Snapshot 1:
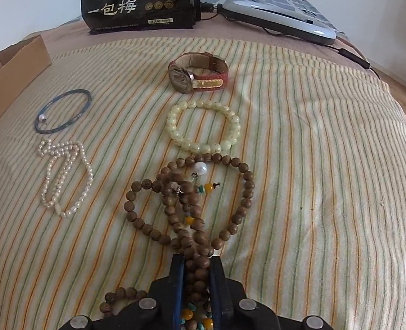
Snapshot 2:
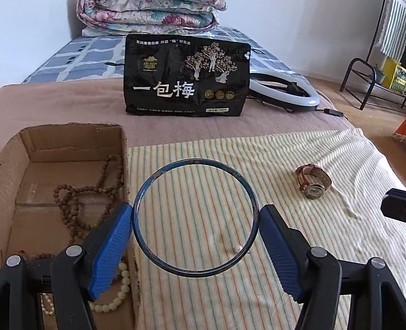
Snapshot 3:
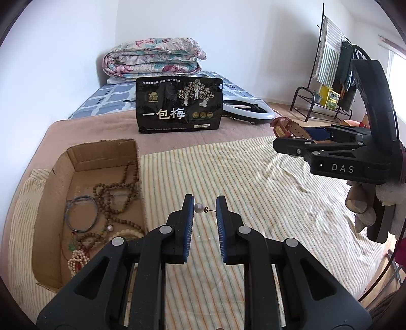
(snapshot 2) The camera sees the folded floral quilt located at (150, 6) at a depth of 85.8cm.
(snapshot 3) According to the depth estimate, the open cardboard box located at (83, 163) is 25.6cm from the camera.
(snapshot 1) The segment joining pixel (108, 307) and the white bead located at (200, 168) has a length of 10.4cm.
